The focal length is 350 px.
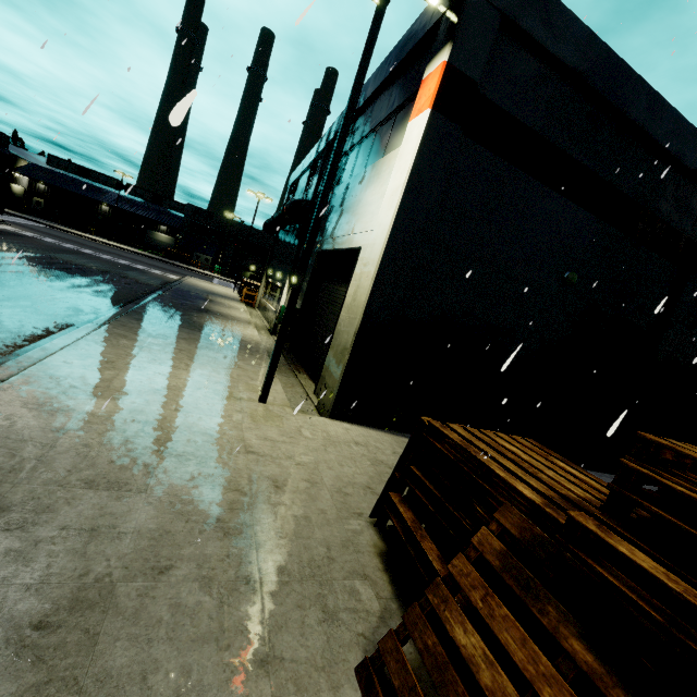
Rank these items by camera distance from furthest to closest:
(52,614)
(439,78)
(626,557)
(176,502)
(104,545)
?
(439,78)
(176,502)
(104,545)
(52,614)
(626,557)

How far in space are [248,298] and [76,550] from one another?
94.0ft

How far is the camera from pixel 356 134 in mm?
13586

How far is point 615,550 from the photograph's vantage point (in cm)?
207

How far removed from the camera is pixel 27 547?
3.08 m

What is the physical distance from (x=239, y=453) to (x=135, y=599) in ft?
9.22

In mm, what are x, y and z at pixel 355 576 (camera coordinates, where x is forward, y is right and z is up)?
(3963, 80, -2594)

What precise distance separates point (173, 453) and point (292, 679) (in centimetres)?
338

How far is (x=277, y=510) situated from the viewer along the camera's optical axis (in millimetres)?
4648

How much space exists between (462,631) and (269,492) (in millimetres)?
3064

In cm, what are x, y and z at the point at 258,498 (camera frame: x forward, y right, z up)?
(477, -123, -205)

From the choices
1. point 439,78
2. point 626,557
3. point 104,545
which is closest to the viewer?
point 626,557

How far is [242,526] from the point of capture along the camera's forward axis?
4.15m

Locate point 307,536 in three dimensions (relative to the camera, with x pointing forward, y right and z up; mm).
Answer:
(4352, -510, -2346)

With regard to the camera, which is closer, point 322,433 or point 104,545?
point 104,545

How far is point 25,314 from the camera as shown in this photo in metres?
9.77

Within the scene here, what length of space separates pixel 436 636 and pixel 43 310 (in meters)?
13.1

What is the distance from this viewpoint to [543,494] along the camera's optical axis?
10.4 feet

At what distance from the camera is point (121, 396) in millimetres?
6312

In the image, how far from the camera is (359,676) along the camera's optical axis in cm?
288

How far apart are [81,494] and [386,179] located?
936cm

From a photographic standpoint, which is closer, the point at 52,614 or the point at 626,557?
the point at 626,557

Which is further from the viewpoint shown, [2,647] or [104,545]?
[104,545]
